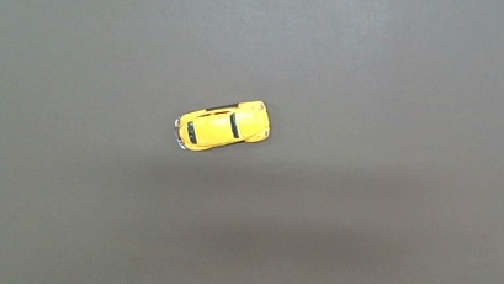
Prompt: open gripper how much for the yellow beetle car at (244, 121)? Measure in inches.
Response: roughly 1.7in

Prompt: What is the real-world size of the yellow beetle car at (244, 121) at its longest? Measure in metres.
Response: roughly 0.108m

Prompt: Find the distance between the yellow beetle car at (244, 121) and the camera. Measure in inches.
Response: roughly 21.4in

